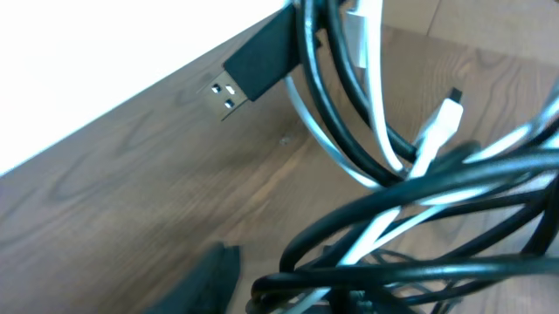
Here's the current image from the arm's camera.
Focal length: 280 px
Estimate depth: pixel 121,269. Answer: ~31.4 cm
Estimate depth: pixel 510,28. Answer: ~64.8 cm
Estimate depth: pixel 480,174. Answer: ~6.5 cm
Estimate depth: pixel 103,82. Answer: ~47.7 cm
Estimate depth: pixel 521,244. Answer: ~34.1 cm
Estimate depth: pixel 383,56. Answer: ~66.2 cm
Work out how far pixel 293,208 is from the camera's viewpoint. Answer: ~37.3 cm
